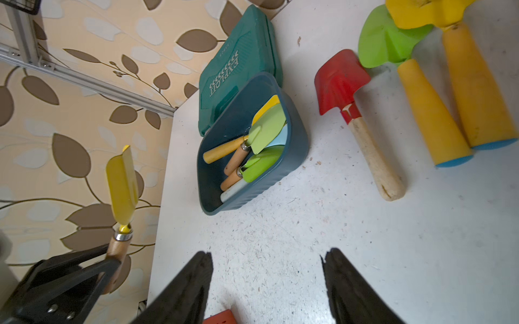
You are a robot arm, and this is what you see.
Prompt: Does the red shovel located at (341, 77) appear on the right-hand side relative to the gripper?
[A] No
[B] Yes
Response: B

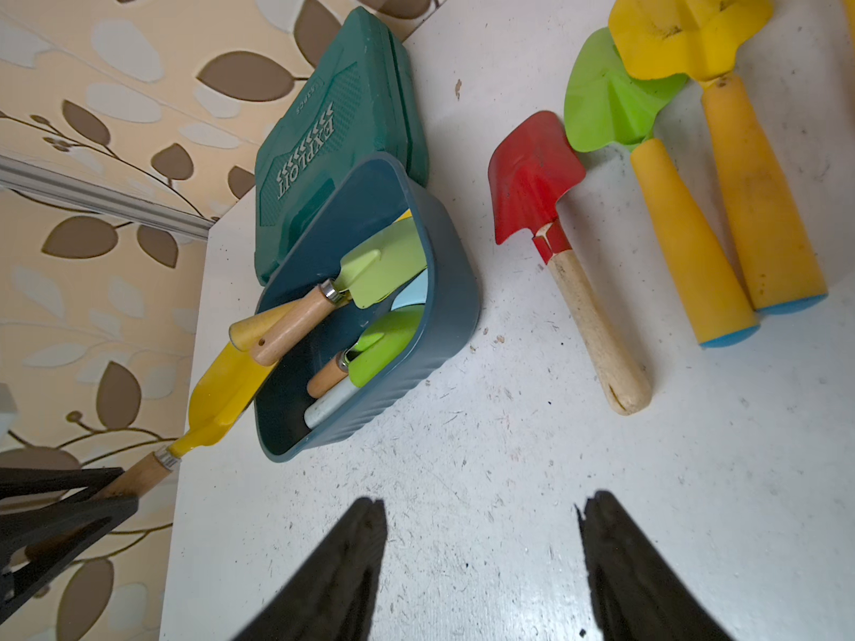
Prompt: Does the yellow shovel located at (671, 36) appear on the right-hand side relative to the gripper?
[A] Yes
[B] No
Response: A

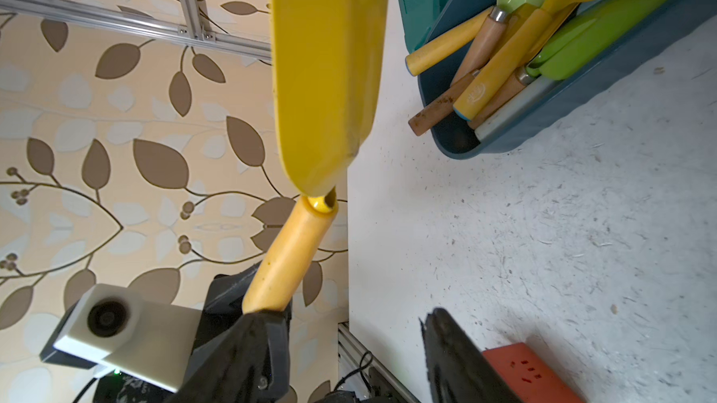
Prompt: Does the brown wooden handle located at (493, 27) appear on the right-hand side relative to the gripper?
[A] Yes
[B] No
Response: A

